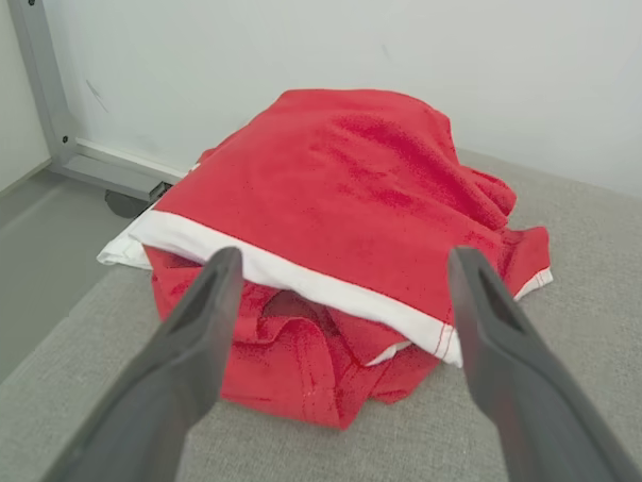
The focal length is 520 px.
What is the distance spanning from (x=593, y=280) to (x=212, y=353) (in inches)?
12.98

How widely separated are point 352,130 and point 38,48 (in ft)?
2.04

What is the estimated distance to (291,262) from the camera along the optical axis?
27.7cm

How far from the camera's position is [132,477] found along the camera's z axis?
0.223 ft

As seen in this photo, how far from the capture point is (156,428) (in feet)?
0.24

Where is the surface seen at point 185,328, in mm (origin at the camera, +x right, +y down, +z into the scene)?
(-22, 14, 88)

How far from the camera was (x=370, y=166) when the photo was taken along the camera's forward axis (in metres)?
0.30

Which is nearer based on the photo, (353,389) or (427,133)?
(353,389)

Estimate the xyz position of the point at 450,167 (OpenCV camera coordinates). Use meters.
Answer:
(0.077, -0.044, 0.310)

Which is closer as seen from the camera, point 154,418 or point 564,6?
point 154,418

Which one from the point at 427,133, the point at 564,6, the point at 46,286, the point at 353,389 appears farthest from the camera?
the point at 46,286

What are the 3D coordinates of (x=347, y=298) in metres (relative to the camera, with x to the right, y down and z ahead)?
(0.013, 0.029, 0.269)

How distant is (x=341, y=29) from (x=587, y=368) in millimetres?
472

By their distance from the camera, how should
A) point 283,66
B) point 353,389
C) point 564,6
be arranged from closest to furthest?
point 353,389, point 564,6, point 283,66

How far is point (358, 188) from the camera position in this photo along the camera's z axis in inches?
11.48

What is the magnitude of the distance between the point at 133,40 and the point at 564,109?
57.7 cm

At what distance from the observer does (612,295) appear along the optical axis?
1.119ft

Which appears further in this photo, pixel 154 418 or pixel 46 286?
pixel 46 286

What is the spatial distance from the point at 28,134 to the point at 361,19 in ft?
1.75

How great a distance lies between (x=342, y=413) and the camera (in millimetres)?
267

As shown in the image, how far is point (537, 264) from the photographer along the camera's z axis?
33.1 cm

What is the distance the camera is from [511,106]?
59.9 centimetres

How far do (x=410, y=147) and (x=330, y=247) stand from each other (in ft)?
0.27
